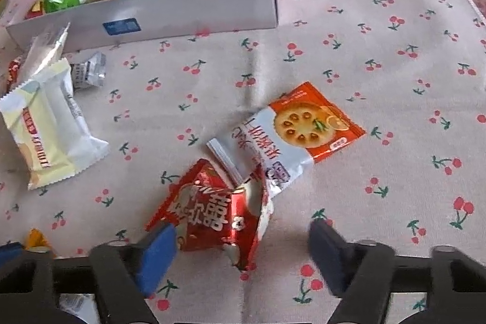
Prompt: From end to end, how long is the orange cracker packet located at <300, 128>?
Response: 2.8 in.

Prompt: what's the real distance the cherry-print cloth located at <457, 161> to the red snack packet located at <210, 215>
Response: 5.3 in.

